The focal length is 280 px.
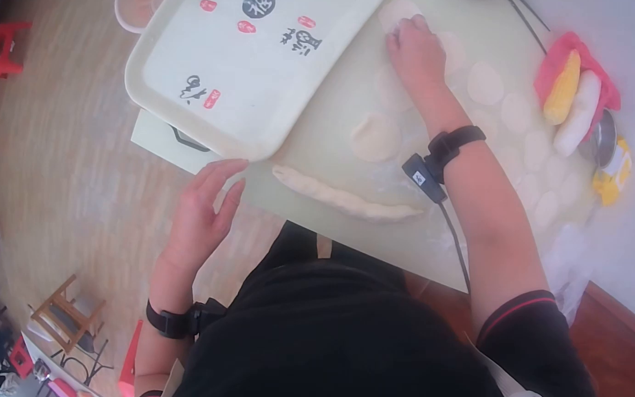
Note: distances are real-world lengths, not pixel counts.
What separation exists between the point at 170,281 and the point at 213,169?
137 millimetres

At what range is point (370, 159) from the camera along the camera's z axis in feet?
1.388

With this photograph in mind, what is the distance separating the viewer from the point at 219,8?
1.084ft

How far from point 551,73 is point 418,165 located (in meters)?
0.401

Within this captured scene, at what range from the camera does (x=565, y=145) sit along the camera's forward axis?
1.314 feet

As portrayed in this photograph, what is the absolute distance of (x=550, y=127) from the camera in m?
0.411

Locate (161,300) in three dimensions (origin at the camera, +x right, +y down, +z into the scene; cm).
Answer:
(-18.5, 11.7, 27.9)

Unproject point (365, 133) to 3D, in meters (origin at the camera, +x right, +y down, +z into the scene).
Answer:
(0.070, -0.097, 0.409)

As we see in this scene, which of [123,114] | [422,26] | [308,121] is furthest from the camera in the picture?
[123,114]

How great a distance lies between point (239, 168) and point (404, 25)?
0.287 m

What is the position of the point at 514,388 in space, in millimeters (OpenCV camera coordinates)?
(137, 141, 131)

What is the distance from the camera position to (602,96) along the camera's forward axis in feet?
1.113

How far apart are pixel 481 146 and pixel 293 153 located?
0.833 feet

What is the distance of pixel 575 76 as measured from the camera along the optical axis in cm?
34.6

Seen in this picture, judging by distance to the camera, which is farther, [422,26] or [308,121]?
[308,121]

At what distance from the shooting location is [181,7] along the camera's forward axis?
0.319 m

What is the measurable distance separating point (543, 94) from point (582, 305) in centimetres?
49.0

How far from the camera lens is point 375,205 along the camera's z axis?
0.435 metres

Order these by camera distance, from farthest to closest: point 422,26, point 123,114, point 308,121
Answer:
point 123,114 > point 308,121 > point 422,26

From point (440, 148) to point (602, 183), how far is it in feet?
1.838

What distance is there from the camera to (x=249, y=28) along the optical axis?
0.343 metres
